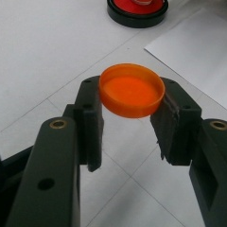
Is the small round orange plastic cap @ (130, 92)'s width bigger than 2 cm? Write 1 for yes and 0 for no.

1

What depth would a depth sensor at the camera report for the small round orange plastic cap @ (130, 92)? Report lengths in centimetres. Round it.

10 cm.

